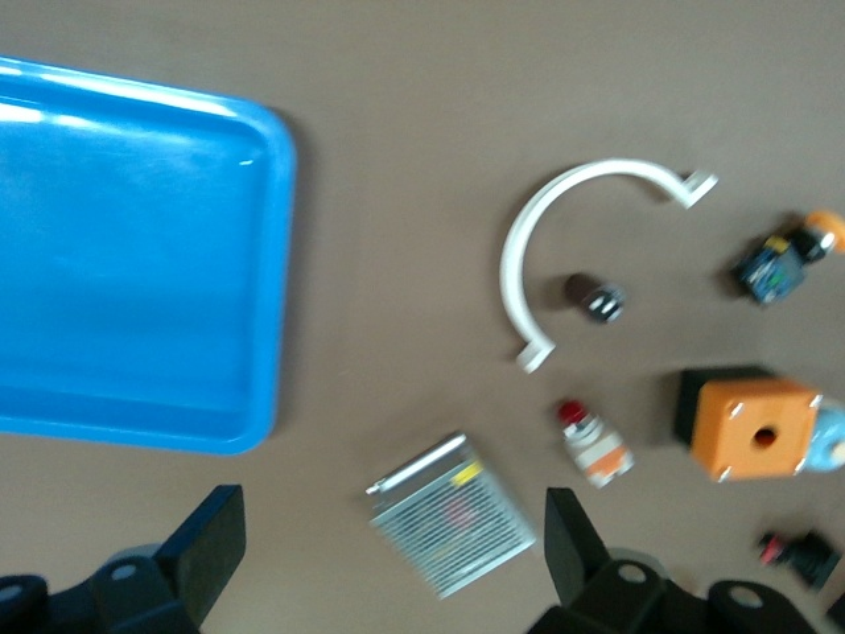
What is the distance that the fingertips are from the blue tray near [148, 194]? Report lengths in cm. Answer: 32.1 cm
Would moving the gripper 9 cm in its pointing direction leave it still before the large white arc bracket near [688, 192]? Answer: yep
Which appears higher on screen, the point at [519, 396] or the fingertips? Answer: the point at [519, 396]
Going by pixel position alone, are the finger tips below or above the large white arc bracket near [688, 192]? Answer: below
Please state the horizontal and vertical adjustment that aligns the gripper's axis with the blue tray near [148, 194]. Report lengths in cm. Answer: 19.2 cm left / 13.7 cm up
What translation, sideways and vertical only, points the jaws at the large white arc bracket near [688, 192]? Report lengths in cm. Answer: 20.2 cm right / 13.9 cm up
